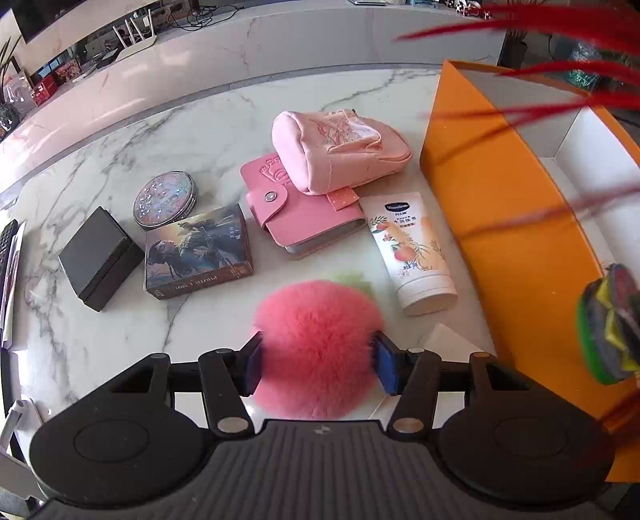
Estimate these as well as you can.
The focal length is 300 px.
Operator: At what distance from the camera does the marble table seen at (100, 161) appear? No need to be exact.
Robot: 13in.
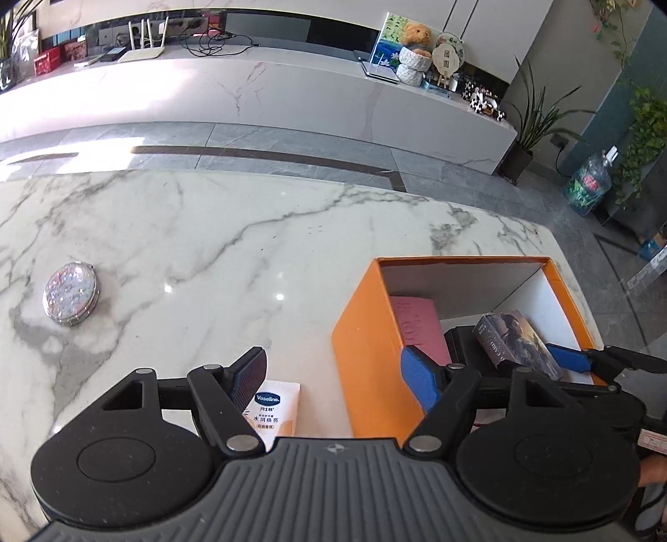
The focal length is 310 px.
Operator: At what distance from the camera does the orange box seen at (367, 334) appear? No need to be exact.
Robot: 8in.
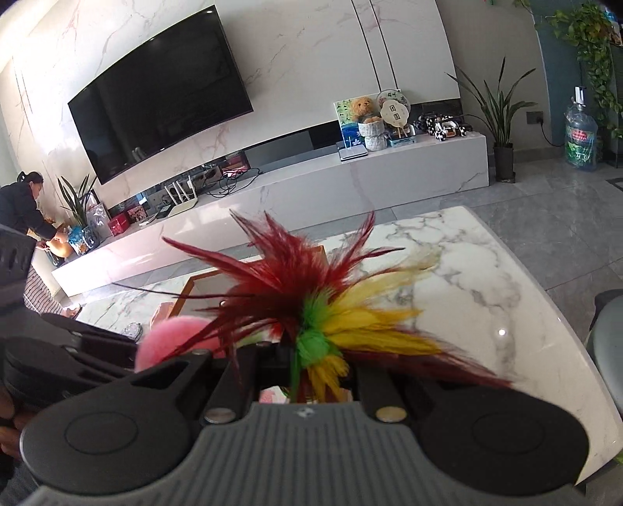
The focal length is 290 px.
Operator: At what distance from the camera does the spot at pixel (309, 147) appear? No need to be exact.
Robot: 64in.
